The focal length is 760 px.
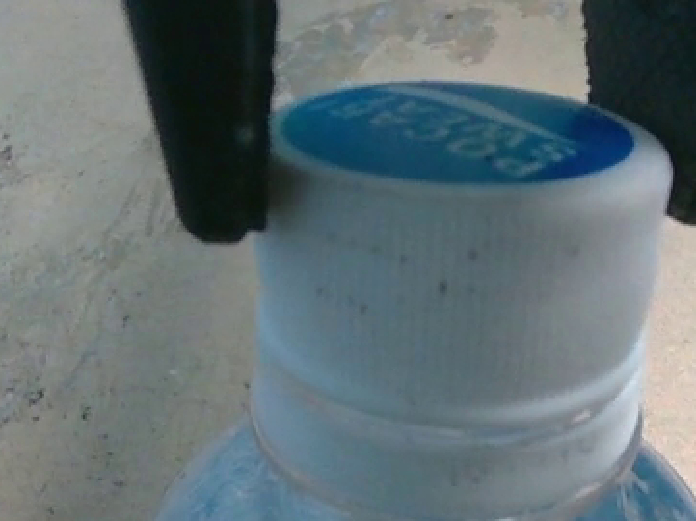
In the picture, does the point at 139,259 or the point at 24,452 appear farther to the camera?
the point at 139,259

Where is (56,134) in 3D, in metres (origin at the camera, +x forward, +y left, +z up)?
(0.441, 0.160, 0.069)

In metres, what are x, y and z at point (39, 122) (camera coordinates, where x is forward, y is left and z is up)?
(0.457, 0.175, 0.078)

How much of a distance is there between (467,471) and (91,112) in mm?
427

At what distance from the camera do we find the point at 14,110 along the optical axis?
47.5 centimetres

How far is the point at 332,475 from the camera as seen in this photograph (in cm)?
6.6

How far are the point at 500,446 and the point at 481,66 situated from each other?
340 millimetres

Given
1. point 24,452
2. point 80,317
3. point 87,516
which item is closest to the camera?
point 87,516

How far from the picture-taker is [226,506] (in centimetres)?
7.6

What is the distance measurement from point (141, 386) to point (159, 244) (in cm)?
8.0

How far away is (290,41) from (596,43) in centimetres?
40.4

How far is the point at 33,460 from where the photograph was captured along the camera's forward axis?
10.65 inches

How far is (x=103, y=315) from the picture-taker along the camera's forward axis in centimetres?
31.6

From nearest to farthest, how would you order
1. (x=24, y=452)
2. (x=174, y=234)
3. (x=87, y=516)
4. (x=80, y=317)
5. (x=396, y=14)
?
(x=87, y=516) → (x=24, y=452) → (x=80, y=317) → (x=174, y=234) → (x=396, y=14)

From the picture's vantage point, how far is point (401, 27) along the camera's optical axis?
42.6 centimetres

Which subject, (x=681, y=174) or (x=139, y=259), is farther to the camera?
(x=139, y=259)

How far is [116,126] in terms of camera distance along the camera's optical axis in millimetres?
429

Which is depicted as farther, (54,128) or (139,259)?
(54,128)

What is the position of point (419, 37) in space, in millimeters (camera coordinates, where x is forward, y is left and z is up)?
(414, -39, 121)

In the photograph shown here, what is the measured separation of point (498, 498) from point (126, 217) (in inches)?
12.74

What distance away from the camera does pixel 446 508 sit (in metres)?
0.06

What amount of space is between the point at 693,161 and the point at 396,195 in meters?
0.02

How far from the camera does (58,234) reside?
36.9cm
